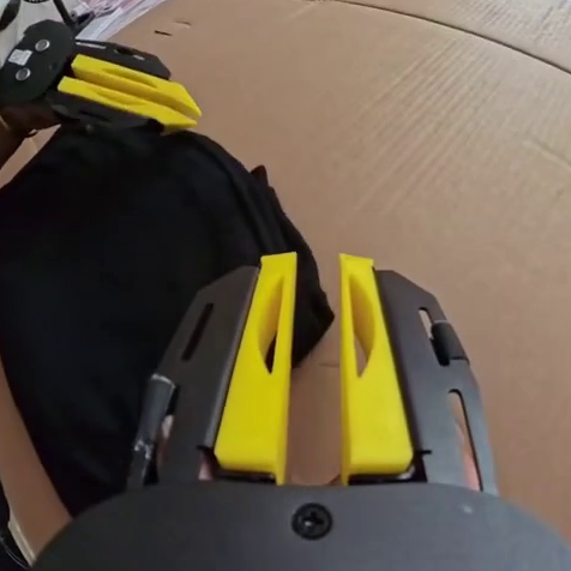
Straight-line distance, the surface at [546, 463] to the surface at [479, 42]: fifty-six centimetres.
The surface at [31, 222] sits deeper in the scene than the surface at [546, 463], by twenty-five centimetres.
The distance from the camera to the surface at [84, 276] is thirty-seven centimetres.
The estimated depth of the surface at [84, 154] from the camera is forty-seven centimetres.
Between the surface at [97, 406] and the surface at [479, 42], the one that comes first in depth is the surface at [97, 406].
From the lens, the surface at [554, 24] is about thirty-six centimetres away.
